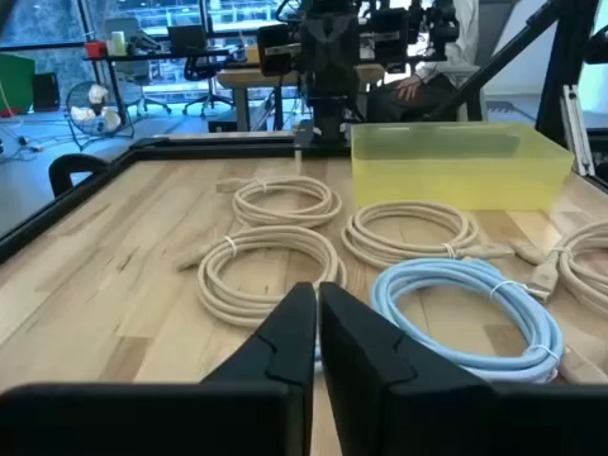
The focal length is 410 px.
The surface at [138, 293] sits 388 mm from the camera.
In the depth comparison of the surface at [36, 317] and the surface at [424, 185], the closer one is the surface at [36, 317].
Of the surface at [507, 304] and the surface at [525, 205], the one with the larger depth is the surface at [525, 205].
